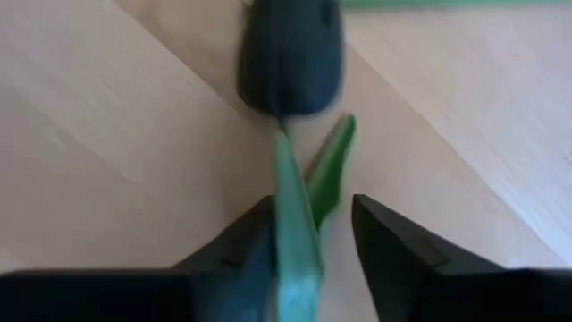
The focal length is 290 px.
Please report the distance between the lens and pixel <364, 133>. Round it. 12 cm.
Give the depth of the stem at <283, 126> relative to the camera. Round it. 11 cm.
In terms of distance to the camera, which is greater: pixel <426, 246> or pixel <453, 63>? Pixel <453, 63>.
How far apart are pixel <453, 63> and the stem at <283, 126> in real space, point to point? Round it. 8 cm.
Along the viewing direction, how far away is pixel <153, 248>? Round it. 11 cm.
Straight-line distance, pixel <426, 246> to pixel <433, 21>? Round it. 9 cm.
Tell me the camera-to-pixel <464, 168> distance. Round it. 13 cm.
